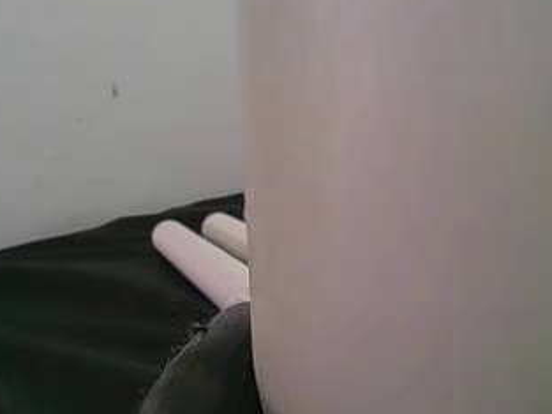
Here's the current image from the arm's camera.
Question: If I'm looking through this camera, how far away is the leg near 427,201 (millimetres)? Return JSON.
Answer: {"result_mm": 58}

Question: How far are the point at 283,407 and the leg near 427,201 from each other (millimetres)? Return JSON.
Answer: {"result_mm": 24}

Question: Measure the straight-line distance from the point at 364,221 to the point at 427,391. Answer in millimetres. Return JSON.
Answer: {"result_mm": 16}

Question: The point at 284,284 and the point at 309,159: distance (millimetres)? Return JSON.
Answer: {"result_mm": 12}

Question: Distance of the point at 309,159 from the lens (millimetres)? Return JSON.
Answer: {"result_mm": 62}

